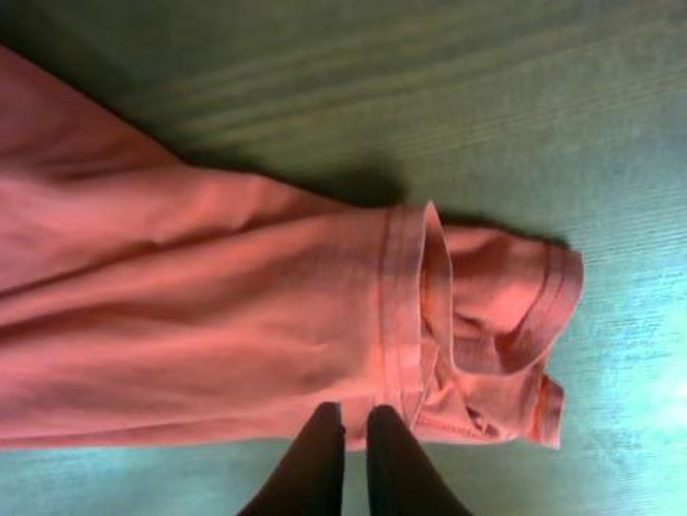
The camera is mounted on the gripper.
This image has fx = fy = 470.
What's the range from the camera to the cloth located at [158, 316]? 23.1 cm
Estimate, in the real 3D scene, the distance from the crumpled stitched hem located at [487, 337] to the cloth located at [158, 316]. 16.0 cm
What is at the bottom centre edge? It is a pair of dark gripper fingers.
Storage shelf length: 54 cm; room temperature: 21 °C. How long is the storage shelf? The storage shelf is 54 cm long.
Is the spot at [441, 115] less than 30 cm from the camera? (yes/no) yes
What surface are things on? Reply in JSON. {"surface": "flat, dull green surface"}
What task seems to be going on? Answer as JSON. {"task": "handling or folding a garment"}
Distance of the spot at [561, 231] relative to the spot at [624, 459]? 12.5 cm
